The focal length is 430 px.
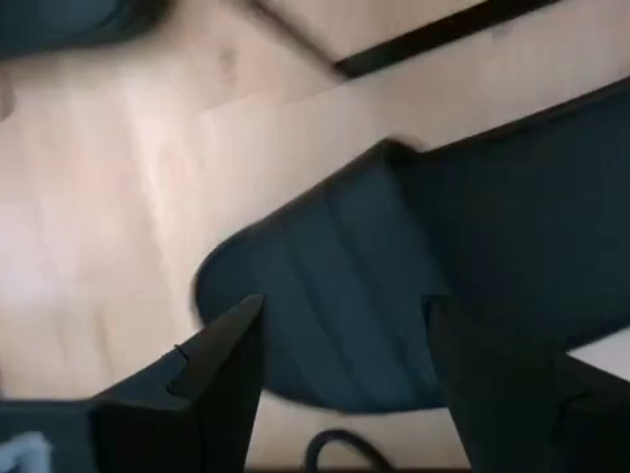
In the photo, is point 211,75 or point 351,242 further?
point 211,75

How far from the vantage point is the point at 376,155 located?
0.496 feet

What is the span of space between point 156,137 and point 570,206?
213 millimetres

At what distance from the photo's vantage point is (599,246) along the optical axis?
0.16 metres

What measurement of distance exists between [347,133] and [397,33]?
5.0cm

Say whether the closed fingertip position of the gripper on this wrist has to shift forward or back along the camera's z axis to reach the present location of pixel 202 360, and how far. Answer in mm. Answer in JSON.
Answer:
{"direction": "back", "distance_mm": 41}

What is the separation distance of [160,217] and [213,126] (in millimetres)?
64

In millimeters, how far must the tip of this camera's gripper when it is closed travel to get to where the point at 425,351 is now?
51

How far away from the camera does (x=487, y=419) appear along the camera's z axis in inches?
3.04

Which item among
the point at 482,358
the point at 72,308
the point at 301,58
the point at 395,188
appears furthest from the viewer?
the point at 72,308

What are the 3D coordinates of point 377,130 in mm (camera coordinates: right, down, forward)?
(30, -50, 204)

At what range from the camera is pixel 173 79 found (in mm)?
240

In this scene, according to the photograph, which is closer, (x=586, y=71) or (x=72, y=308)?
(x=586, y=71)

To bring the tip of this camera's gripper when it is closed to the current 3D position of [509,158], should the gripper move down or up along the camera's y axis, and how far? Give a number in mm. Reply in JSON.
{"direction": "up", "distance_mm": 49}

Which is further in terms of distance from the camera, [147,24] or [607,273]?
[147,24]

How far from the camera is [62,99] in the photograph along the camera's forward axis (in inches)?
10.65

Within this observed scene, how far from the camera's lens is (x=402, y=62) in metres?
0.20

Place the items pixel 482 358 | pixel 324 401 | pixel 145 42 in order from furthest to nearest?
pixel 145 42, pixel 324 401, pixel 482 358

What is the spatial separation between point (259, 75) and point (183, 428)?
201mm

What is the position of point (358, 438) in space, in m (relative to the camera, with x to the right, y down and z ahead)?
(0.023, 0.106, 0.224)

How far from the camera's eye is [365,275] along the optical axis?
15.1 centimetres

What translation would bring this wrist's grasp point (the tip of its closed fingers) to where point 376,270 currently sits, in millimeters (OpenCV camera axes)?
(13, -7, 40)

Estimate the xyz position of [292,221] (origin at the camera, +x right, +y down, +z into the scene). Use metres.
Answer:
(-0.009, -0.006, 0.164)

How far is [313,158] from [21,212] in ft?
0.73

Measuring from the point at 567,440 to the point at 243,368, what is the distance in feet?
0.17

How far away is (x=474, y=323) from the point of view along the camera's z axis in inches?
3.37

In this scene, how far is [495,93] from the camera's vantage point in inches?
7.28
